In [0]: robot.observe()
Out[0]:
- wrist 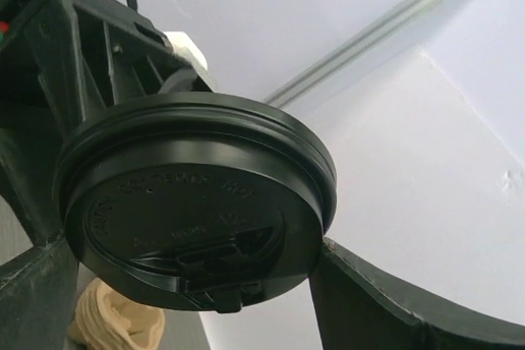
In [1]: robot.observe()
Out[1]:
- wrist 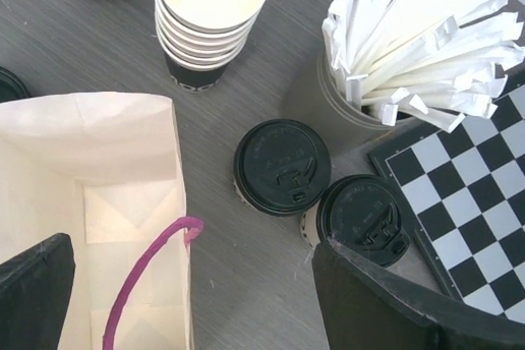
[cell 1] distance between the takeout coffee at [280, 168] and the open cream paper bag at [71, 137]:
19 centimeters
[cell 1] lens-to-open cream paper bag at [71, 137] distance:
28 centimeters
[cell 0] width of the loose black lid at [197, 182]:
8 centimeters
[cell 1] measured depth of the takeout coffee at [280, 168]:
40 centimeters
